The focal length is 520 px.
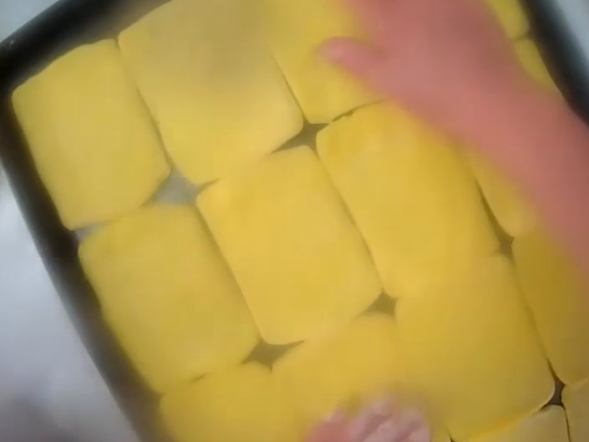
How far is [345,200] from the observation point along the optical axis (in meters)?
0.362

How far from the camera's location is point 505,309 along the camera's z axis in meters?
0.359

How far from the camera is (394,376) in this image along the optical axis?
0.363 meters

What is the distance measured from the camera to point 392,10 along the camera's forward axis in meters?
0.336

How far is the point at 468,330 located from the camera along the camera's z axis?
1.181ft

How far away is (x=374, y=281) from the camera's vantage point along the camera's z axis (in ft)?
1.188

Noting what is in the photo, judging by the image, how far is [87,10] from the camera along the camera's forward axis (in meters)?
0.332

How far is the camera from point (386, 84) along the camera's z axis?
13.56 inches

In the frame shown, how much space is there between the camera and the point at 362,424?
0.302m
